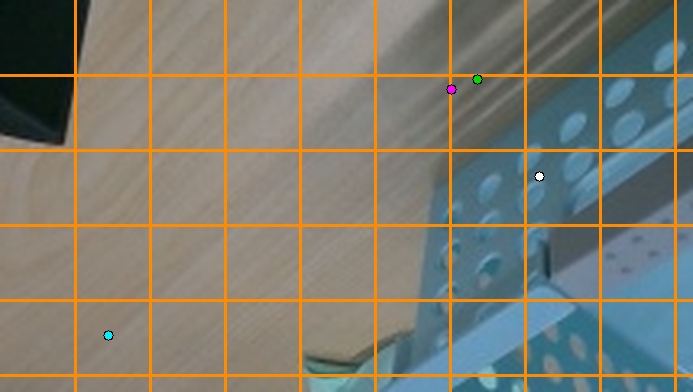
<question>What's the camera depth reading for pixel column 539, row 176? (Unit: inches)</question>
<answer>Roughly 6.8 inches</answer>
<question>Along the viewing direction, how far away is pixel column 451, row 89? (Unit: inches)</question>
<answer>Roughly 7.8 inches</answer>
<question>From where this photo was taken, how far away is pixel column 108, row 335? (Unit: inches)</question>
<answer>Roughly 11.8 inches</answer>
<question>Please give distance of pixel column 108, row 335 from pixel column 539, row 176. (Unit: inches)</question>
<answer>Roughly 7.8 inches</answer>
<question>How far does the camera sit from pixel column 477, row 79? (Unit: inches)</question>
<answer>Roughly 7.7 inches</answer>
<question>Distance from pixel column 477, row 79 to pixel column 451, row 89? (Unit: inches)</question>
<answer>Roughly 0.3 inches</answer>
